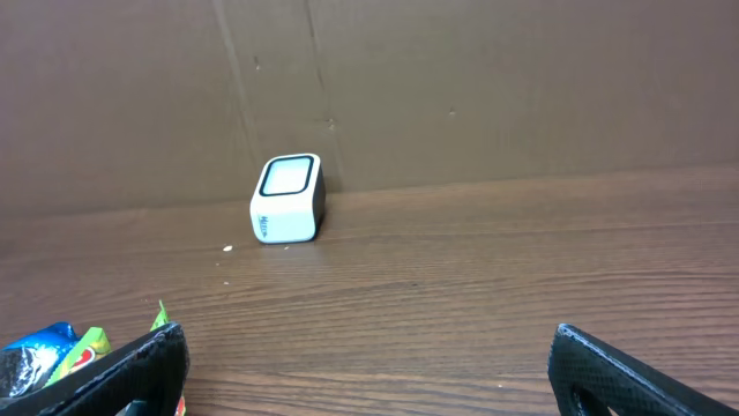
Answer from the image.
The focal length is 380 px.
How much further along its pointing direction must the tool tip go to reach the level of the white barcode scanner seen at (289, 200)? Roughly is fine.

387 millimetres

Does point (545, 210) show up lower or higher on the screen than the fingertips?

higher

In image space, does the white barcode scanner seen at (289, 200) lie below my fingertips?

no

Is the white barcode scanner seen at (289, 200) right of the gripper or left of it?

left

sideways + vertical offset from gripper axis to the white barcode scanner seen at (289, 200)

105 millimetres to the left / 130 millimetres down

